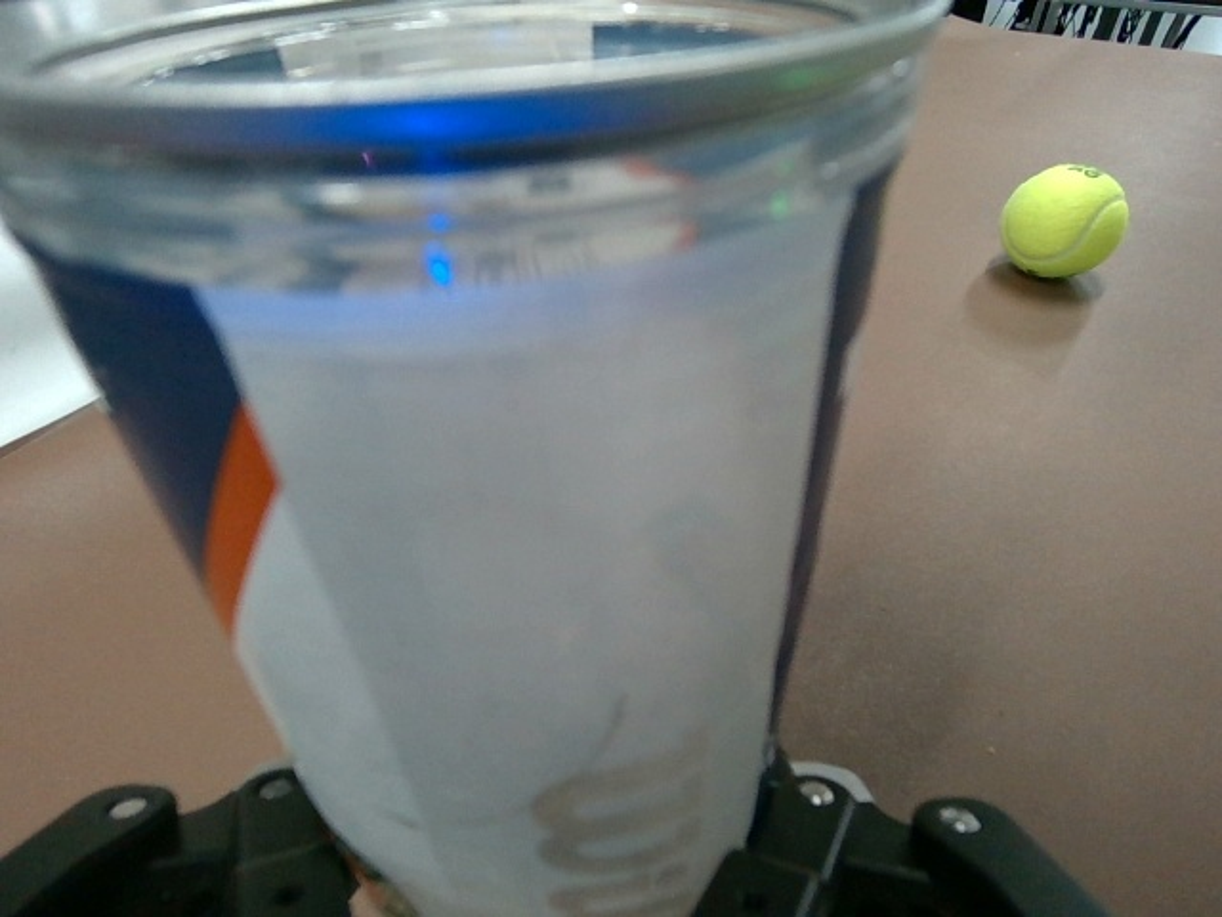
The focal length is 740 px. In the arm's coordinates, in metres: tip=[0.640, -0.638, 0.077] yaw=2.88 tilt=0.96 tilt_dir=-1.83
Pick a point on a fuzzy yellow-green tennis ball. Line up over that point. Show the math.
Fuzzy yellow-green tennis ball: pixel (1066, 214)
Going straight down, the gripper lands at: (586, 882)
Offset right in the picture ≈ 0.282 m
Offset up in the picture ≈ 0.342 m
Picture right, in the arm's axes = (cos(yaw), sin(yaw)) = (cos(2.88), sin(2.88)) = (-0.966, 0.259)
Picture up, in the arm's axes = (-sin(yaw), cos(yaw)) = (-0.259, -0.966)
Move = offset right × picture right + offset up × picture up = 0.282 × (-0.966, 0.259) + 0.342 × (-0.259, -0.966) = (-0.361, -0.257) m
Target = tip + move = (0.640, -0.638) + (-0.361, -0.257) = (0.279, -0.895) m
Length of the move = √((-0.361)² + (-0.257)²) = 0.443 m
Already lined up (within 0.02 m)? 0.443 ≥ 0.02, so no
